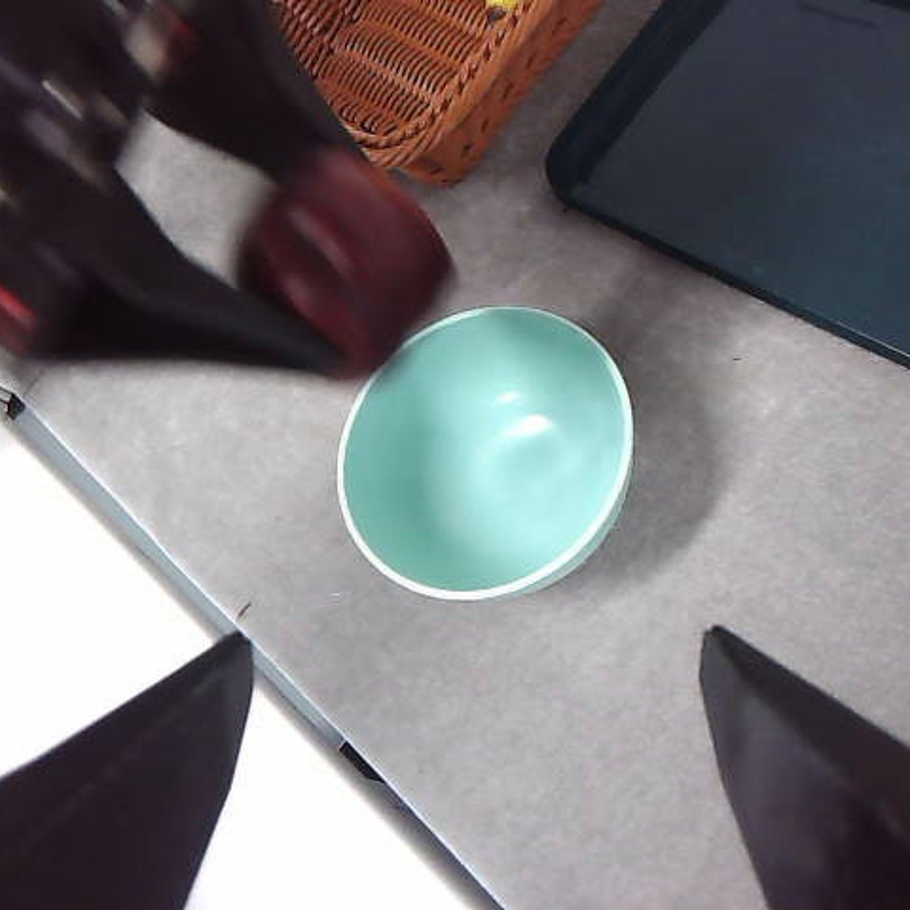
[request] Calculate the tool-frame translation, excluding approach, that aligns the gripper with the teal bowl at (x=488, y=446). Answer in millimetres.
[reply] Go 5 millimetres to the right and 61 millimetres down.
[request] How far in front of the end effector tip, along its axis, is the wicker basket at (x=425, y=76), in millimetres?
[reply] Something like 411 millimetres.
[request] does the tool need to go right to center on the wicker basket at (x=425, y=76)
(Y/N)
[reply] N
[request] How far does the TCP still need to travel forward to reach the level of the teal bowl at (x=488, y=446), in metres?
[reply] Still 0.245 metres.
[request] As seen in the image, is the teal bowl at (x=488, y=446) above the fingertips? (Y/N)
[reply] Y.
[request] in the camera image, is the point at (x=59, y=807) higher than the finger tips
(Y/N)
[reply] N.
